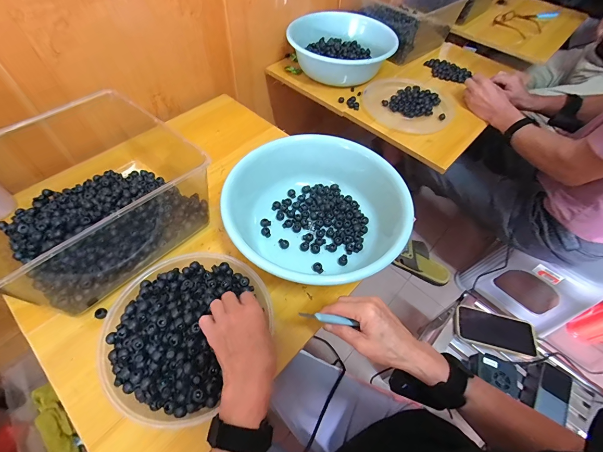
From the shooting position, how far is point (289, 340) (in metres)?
0.448

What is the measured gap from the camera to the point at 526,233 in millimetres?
749

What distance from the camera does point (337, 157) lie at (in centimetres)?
56.6

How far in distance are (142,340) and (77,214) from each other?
0.850 ft

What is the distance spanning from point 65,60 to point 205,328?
546 mm

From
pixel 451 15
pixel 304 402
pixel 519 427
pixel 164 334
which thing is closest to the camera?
pixel 519 427

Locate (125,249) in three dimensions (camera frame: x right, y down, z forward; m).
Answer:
(-0.269, 0.035, 0.450)

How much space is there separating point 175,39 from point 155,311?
0.583m

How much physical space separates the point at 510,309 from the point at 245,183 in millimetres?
920

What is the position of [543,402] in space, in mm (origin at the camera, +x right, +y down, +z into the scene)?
(448, 328, 545)

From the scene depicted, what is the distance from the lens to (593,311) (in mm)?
911

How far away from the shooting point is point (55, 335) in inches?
16.61

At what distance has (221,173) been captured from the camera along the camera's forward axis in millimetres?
621

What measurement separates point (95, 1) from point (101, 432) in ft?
2.209

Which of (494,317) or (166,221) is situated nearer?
(166,221)

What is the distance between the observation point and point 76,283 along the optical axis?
0.409 meters

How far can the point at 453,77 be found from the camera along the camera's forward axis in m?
0.878

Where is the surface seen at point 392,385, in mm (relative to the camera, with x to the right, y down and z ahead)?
(120, 210, 387)

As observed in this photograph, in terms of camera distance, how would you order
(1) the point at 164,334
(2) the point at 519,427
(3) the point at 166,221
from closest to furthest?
(2) the point at 519,427
(1) the point at 164,334
(3) the point at 166,221

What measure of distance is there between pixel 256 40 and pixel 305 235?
1.983 ft

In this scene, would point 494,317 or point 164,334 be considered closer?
point 164,334

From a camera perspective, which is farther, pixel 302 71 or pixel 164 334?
pixel 302 71

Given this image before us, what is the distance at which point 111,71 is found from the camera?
0.585 m
